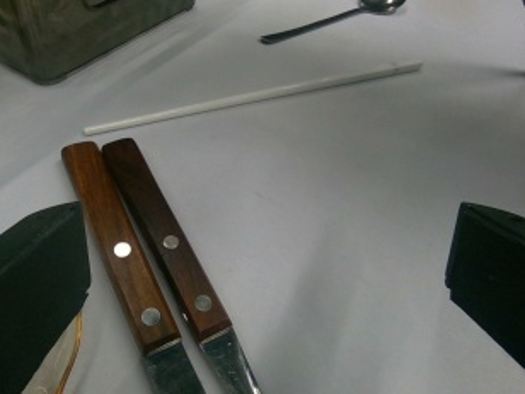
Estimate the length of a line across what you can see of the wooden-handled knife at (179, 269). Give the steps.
True size: about 1.3 cm
Edge pixels: (165, 277), (197, 261)
Size in the image = sqrt((197 - 165)^2 + (277 - 261)^2) = 36 px
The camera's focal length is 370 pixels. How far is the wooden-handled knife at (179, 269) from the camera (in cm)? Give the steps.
Distance from the camera = focal length * true size / size in the image = 370 * 1.3 / 36 = 13.4 cm
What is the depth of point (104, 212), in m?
0.14
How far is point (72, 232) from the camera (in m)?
0.08
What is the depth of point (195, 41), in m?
0.26
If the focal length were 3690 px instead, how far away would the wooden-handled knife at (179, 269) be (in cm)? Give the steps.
Distance from the camera = focal length * true size / size in the image = 3690 * 1.3 / 36 = 133.2 cm
